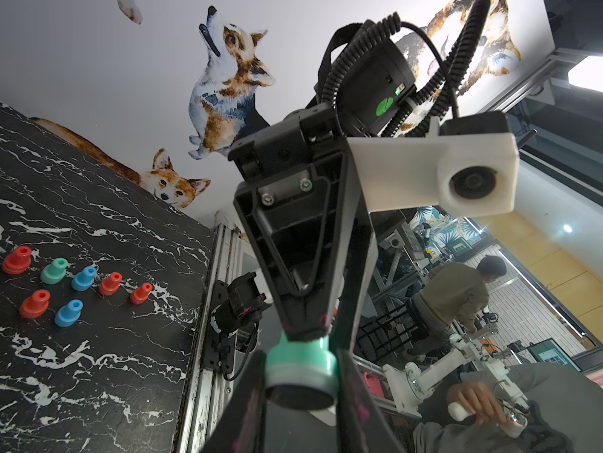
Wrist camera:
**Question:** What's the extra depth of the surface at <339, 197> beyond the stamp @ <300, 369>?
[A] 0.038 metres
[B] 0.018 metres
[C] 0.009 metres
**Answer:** A

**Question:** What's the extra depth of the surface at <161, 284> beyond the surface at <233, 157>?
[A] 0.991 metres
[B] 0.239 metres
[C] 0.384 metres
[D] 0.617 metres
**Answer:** C

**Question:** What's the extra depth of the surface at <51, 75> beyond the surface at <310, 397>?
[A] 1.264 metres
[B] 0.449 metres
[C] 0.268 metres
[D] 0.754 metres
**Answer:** B

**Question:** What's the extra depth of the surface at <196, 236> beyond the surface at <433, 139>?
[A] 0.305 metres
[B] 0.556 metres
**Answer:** B

